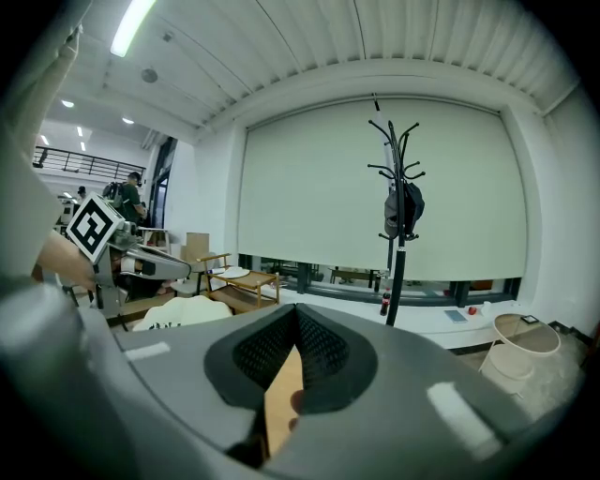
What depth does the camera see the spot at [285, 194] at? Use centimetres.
151.1 centimetres or so.
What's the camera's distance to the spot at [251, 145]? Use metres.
About 1.743 metres.
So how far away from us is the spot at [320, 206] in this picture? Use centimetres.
134.9 centimetres from the camera.
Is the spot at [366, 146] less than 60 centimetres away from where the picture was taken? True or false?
False
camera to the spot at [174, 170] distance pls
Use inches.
Around 98.0 inches.
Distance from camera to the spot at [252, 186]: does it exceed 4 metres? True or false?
False
